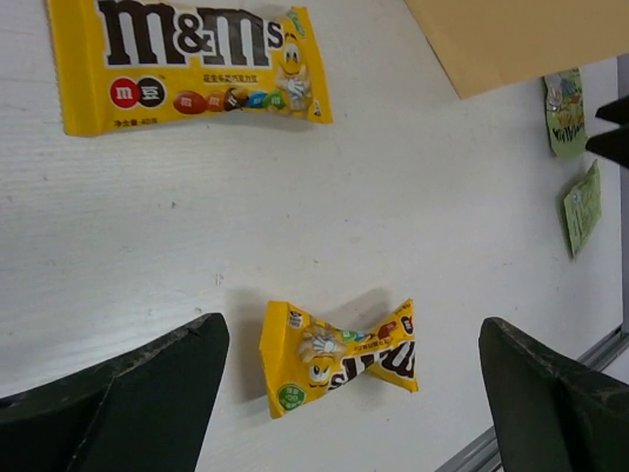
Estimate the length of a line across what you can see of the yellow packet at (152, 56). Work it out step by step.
Real size ≈ 12.9 cm
Edge pixels: (57, 62), (317, 47)
Apparent size = √((317 - 57)² + (62 - 47)²) = 260 px
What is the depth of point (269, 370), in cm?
24.9
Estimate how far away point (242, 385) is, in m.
0.263
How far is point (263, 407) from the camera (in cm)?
27.4
